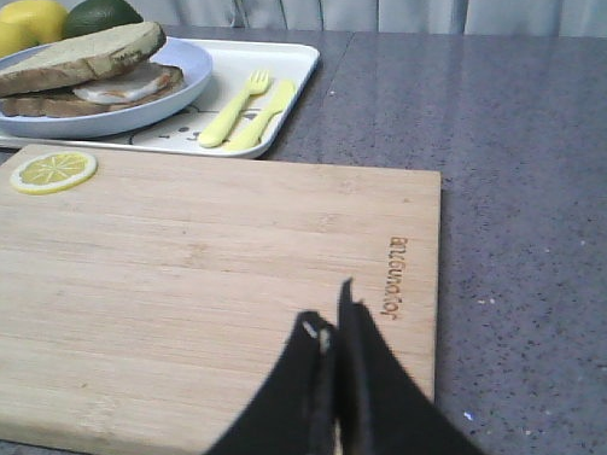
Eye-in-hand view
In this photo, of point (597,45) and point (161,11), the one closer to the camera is point (597,45).
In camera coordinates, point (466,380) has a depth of 29.3cm.
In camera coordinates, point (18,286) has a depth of 34.4cm.
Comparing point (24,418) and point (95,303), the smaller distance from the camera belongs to point (24,418).
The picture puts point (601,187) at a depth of 42.8cm.
